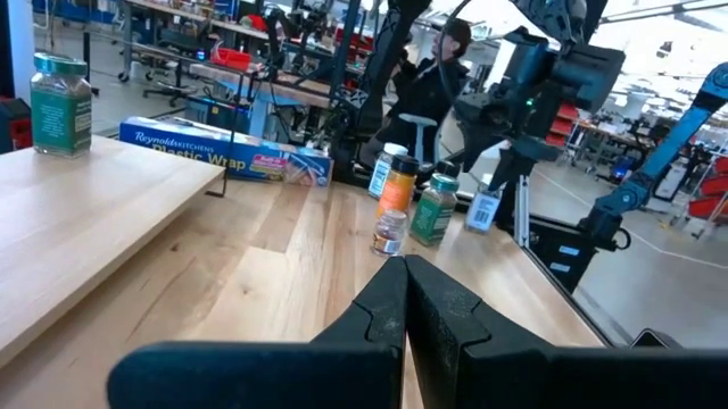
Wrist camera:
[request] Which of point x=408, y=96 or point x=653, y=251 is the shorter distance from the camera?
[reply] point x=408, y=96
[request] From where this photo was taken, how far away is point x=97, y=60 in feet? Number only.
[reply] 11.5
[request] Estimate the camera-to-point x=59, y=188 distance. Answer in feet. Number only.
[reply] 1.2
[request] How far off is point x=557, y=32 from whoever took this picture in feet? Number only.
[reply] 1.5
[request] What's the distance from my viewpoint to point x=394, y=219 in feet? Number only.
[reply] 1.6
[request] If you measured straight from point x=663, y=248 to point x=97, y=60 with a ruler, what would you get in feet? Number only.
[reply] 18.6
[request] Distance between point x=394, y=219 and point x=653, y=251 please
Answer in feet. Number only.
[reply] 12.3
